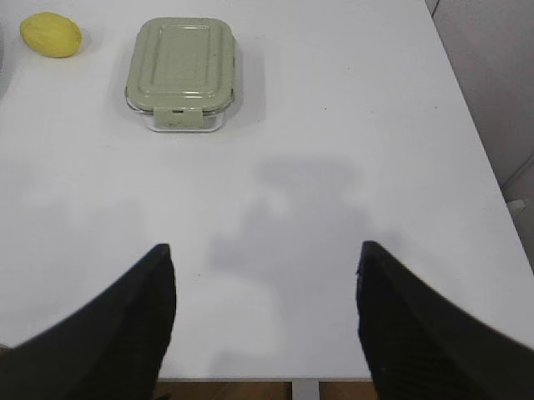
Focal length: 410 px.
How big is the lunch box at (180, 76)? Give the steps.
Physical size ≈ 12.9 cm
Endpoints: (180, 17), (180, 130)
Size in the image = 130 - 17 = 113 px
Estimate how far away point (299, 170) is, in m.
0.43
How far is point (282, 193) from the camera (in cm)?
41.4
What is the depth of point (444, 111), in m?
0.49
